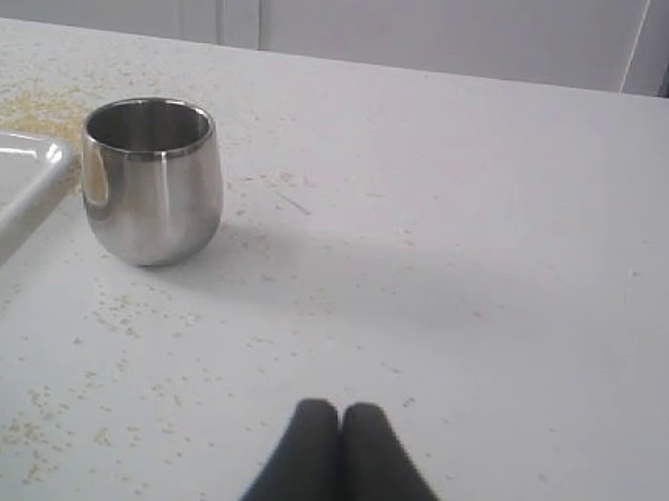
estimated depth of the point at (621, 327) (mm): 421
estimated depth of the steel cup @ (153, 181) (mm): 387
estimated depth of the point at (637, 68) (mm): 1003
